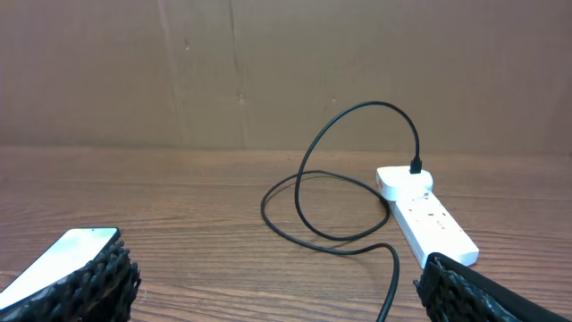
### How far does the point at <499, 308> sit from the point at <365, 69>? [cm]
About 54.3cm.

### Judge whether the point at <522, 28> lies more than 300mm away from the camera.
yes

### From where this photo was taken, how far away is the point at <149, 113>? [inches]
Maybe 25.9in.

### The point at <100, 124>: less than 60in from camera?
yes

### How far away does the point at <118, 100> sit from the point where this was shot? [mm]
Roughly 656mm from the viewpoint.

